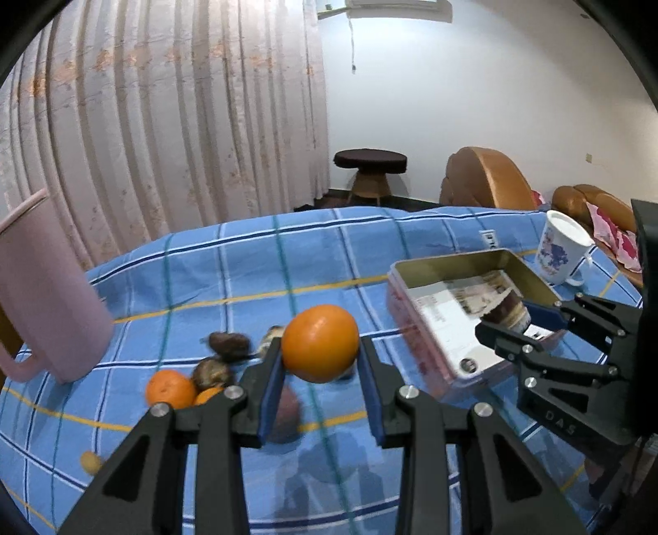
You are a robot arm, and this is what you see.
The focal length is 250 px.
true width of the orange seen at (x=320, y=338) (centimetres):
3.4
